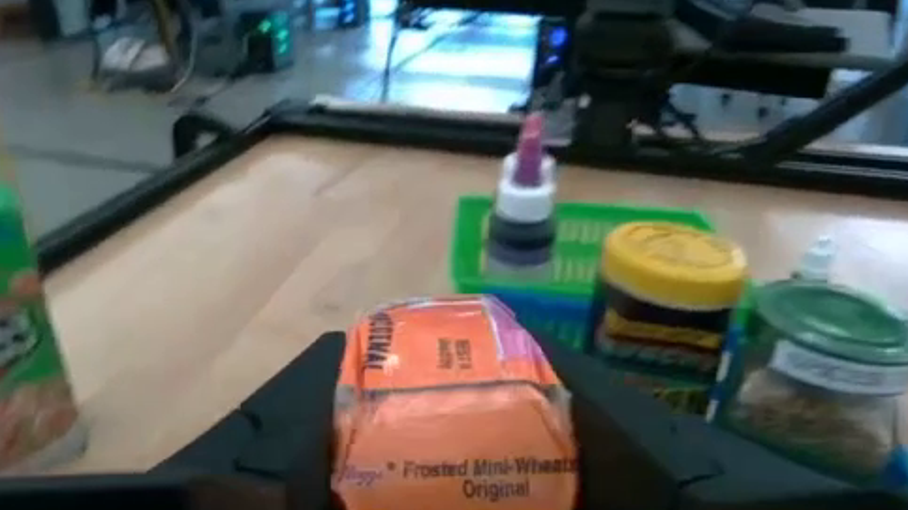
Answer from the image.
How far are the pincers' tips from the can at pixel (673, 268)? 13.0 cm
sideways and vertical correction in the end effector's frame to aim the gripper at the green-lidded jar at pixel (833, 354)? right 11.5 cm, down 2.9 cm
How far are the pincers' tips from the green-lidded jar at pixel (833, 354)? 12.9 cm
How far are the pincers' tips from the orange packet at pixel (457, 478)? 3.8 cm
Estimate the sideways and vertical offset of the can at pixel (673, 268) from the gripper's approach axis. right 8.8 cm, down 2.1 cm
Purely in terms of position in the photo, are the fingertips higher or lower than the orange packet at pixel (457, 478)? higher
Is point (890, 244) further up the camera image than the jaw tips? yes
